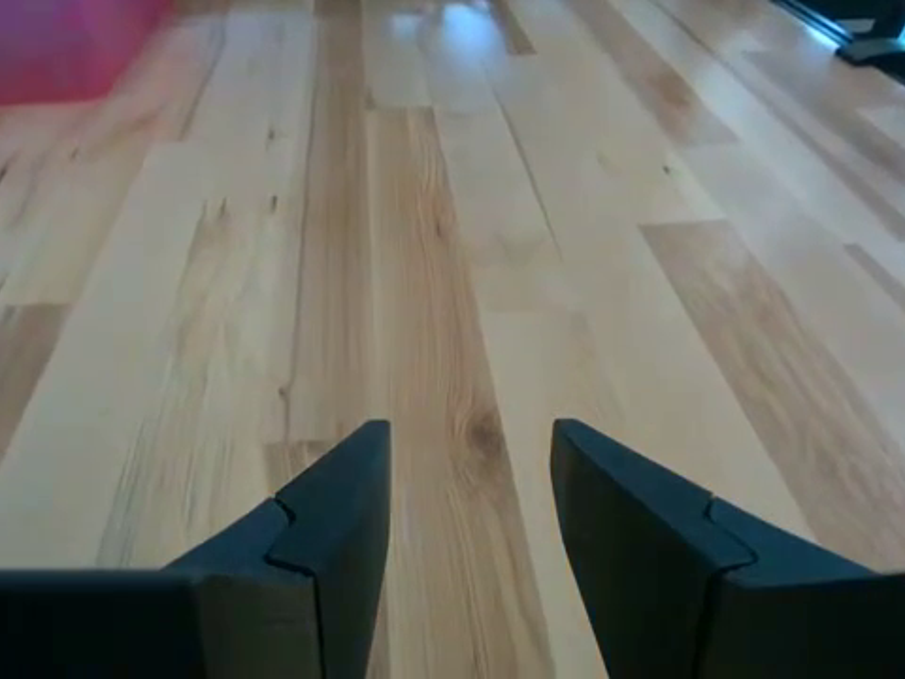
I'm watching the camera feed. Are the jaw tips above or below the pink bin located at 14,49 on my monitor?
below
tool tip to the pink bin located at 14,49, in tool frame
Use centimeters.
left: 27.2, up: 10.2, forward: 33.3
